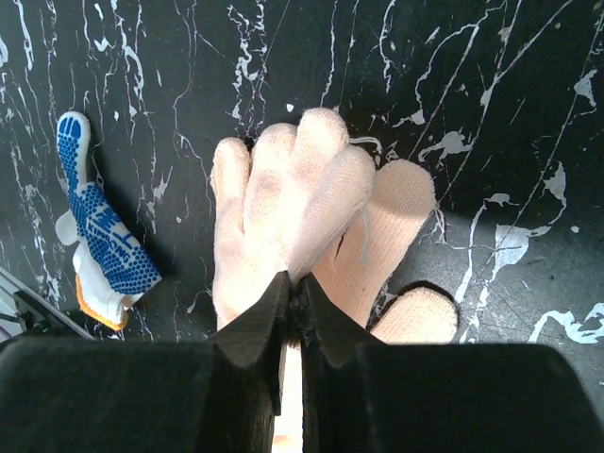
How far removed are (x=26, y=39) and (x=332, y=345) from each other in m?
0.378

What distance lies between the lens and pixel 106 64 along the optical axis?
0.260m

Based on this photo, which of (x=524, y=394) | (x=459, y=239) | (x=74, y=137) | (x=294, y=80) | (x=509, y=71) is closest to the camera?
(x=524, y=394)

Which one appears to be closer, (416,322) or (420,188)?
(420,188)

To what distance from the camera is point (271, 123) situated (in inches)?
7.86

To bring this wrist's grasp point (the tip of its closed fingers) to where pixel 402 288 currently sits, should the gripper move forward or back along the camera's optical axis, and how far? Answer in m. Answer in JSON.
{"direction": "forward", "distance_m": 0.037}

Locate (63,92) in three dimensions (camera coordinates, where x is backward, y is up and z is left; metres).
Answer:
(-0.301, 0.113, 0.196)

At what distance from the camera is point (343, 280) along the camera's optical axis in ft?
0.534

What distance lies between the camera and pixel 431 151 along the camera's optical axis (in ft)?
0.523

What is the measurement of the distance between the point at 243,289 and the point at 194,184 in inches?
3.76

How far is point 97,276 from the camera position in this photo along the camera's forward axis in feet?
1.011

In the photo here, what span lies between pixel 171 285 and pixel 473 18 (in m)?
0.265

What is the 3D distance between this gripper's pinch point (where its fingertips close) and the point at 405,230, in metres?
0.049

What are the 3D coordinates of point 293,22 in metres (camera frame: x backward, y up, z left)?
(-0.176, 0.100, 0.005)

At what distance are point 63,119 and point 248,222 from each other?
0.711ft

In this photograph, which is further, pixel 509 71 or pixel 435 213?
pixel 435 213

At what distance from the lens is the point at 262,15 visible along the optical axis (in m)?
0.183

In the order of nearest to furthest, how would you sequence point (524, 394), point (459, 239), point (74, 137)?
point (524, 394) → point (459, 239) → point (74, 137)

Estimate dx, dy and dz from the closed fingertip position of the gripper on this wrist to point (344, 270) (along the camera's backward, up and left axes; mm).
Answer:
(-12, 2, -21)

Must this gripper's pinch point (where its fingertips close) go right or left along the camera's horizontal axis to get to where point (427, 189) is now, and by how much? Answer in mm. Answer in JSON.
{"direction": "right", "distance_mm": 54}

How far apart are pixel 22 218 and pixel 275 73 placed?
1.300ft

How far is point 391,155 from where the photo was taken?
0.555ft

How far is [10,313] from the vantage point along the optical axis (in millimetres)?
537

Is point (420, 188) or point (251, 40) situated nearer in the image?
point (420, 188)

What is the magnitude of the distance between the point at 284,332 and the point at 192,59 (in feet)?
0.624

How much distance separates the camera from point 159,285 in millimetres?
308

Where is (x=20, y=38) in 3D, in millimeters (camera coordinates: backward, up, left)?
(-311, 163, 240)
